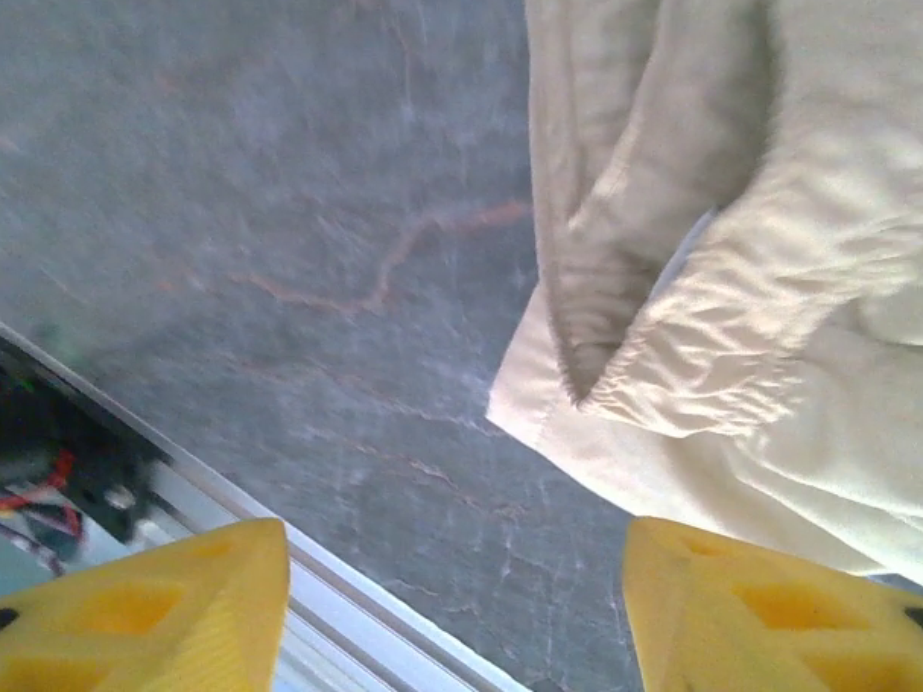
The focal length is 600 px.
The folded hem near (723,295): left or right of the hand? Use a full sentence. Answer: To reach the folded hem near (723,295), the hand has to go right.
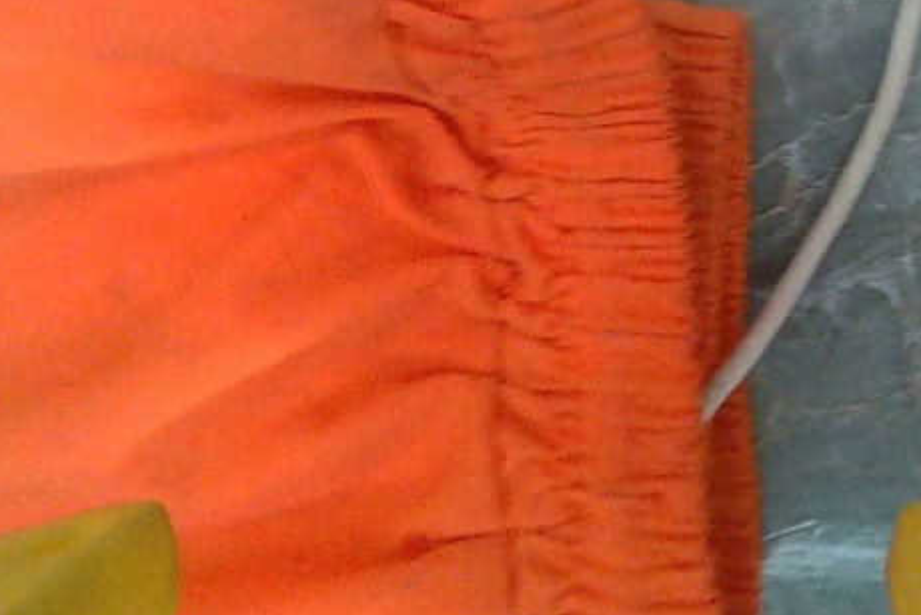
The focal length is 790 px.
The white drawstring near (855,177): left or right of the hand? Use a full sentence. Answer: To reach the white drawstring near (855,177), the hand has to go right.
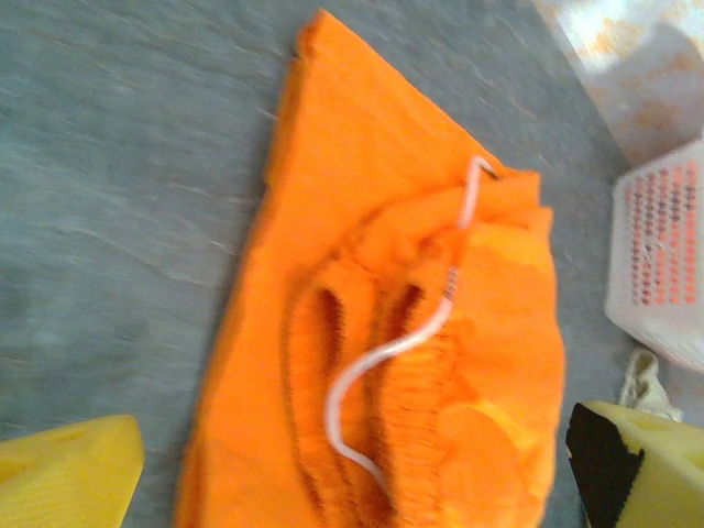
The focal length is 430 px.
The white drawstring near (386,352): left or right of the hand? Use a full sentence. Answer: To reach the white drawstring near (386,352), the hand has to go right.
